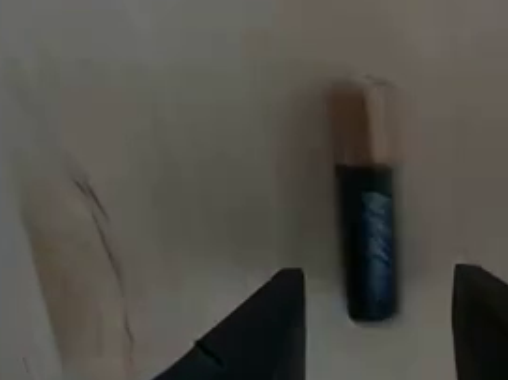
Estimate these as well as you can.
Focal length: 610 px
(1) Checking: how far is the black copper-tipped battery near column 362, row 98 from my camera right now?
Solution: 10.4cm
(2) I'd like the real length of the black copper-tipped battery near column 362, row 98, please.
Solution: 4.3cm
